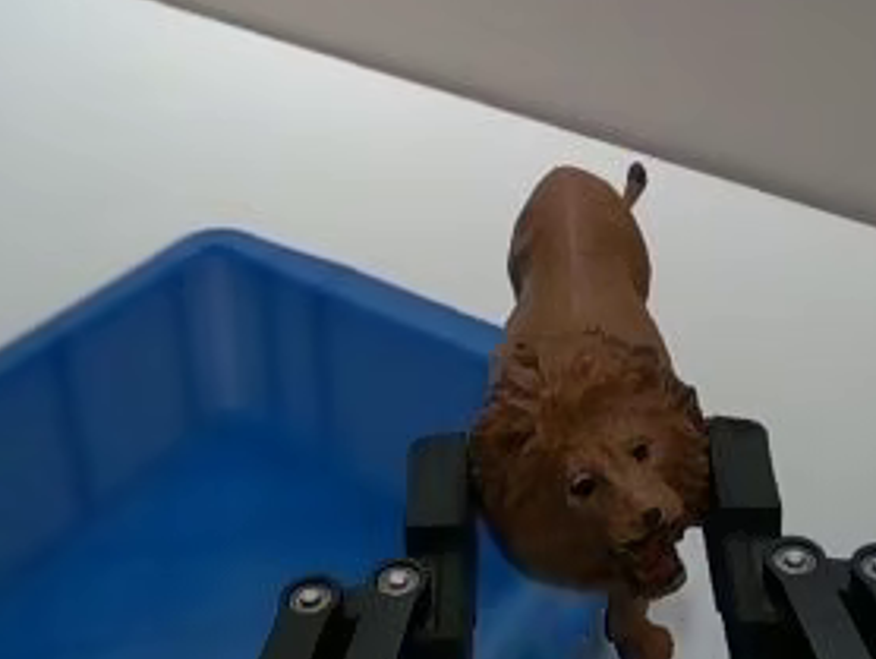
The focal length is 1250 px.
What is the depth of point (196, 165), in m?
0.585
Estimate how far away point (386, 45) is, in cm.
68.8
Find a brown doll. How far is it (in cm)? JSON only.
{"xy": [590, 436], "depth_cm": 15.4}
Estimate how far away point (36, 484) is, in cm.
35.8
